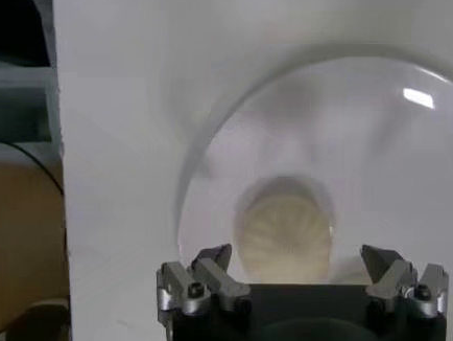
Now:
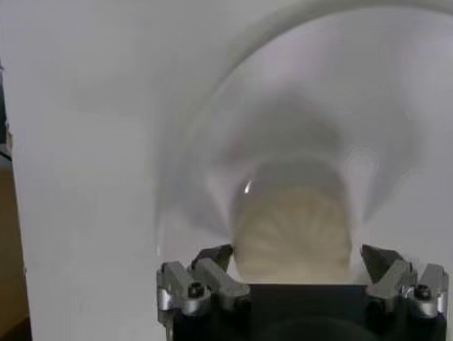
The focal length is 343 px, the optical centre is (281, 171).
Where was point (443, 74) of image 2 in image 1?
[410, 110]
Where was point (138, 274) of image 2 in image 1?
[157, 261]
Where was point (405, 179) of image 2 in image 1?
[378, 193]
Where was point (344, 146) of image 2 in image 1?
[329, 164]
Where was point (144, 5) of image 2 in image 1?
[173, 45]
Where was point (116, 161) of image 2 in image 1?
[145, 168]
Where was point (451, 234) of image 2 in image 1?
[414, 240]
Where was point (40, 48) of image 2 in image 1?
[89, 76]
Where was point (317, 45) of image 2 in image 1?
[310, 84]
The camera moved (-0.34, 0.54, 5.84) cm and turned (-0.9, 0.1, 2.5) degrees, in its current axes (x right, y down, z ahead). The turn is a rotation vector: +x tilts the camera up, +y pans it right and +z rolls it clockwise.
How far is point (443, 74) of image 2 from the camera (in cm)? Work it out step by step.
Match in image 1: (410, 110)
Lens distortion: small
Corrected for the turn = (410, 110) rotated by (0.9, -0.1, -2.5) degrees = (407, 99)
Parallax in x = 407 - 443 = -36 px
Pixels from centre = 407 - 281 = 126 px
Depth = (focal length * move right - pixels from centre * move ahead) / parallax = (343 * (-0.34) - 126 * 5.84) / (-36) = (-116.62 - 735.84) / (-36) = -852.46 / (-36) = 23.7 cm
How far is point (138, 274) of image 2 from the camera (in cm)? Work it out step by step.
Match in image 1: (157, 261)
Lens distortion: small
Corrected for the turn = (157, 261) rotated by (0.9, -0.1, -2.5) degrees = (161, 261)
Parallax in x = 161 - 138 = 23 px
Pixels from centre = 161 - 281 = -120 px
Depth = (focal length * move right - pixels from centre * move ahead) / parallax = (343 * (-0.34) - (-120) * 5.84) / 23 = (-116.62 - (-700.8)) / 23 = 584.18 / 23 = 25.4 cm
